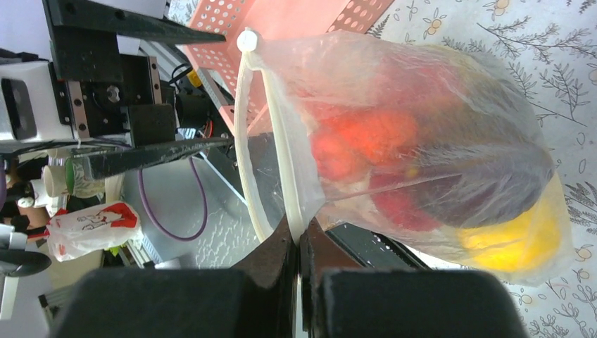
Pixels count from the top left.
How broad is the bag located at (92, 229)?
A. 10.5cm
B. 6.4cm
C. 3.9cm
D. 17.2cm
A
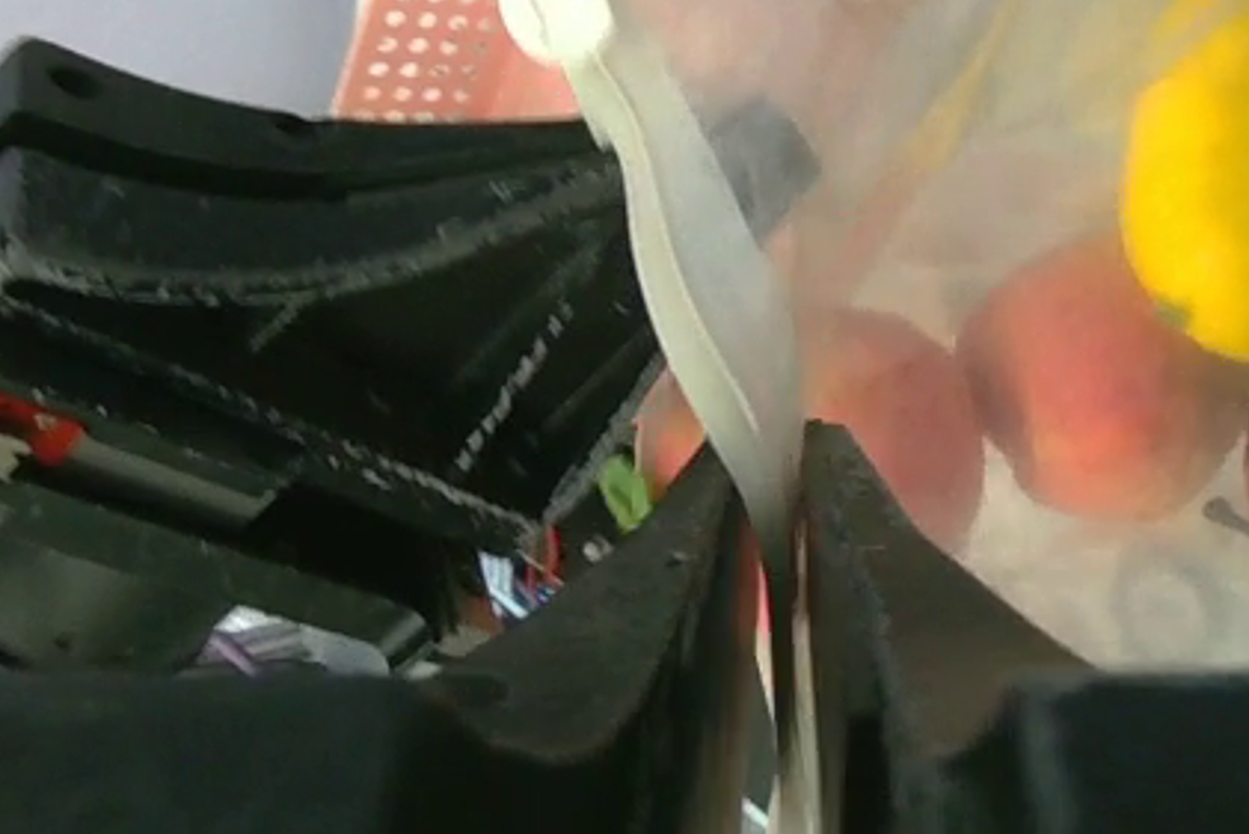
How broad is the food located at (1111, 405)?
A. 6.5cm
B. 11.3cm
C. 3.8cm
C
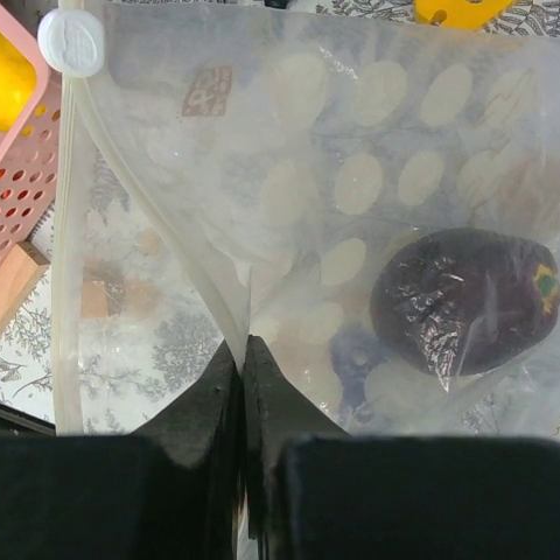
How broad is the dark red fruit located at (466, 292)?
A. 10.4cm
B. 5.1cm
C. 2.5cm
A
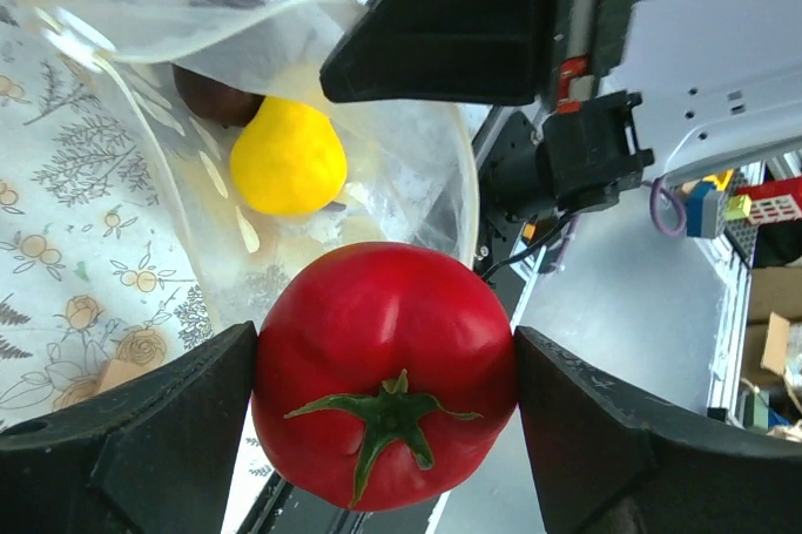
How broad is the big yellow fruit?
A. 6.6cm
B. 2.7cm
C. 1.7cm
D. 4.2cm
A
